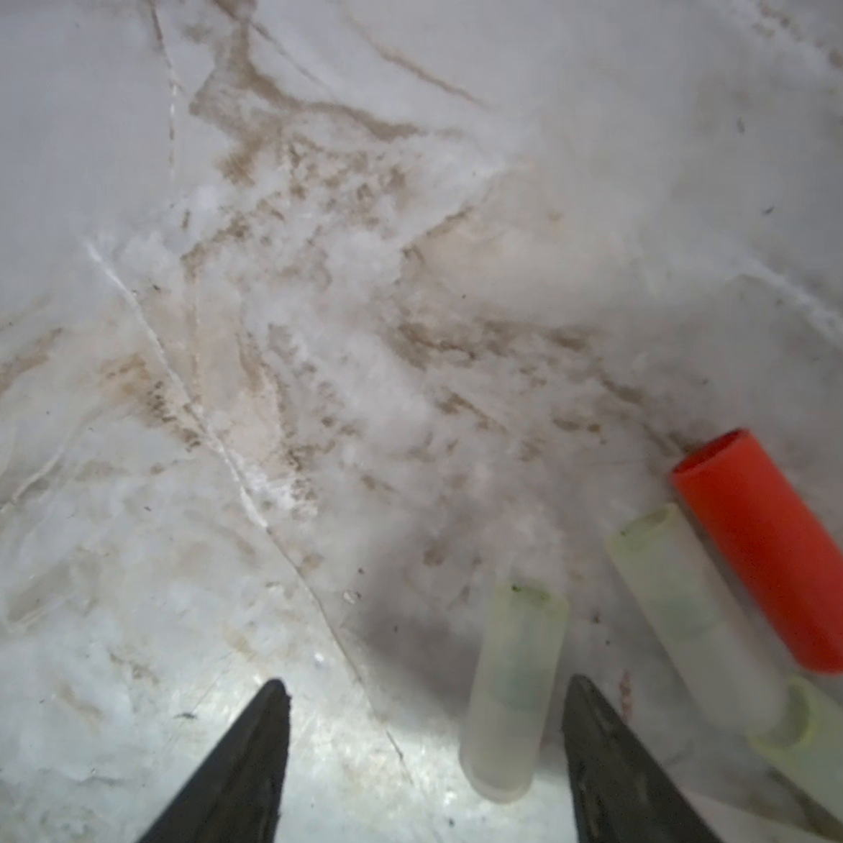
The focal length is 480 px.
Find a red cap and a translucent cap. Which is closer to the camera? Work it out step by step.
Red cap: at (781, 549), depth ≈ 8.1 cm
Translucent cap: at (513, 687), depth ≈ 10.4 cm
Depths: 8.1 < 10.4
Closer to the camera: red cap
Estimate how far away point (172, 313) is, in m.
0.124
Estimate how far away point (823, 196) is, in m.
0.092
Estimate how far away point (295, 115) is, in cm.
11.6
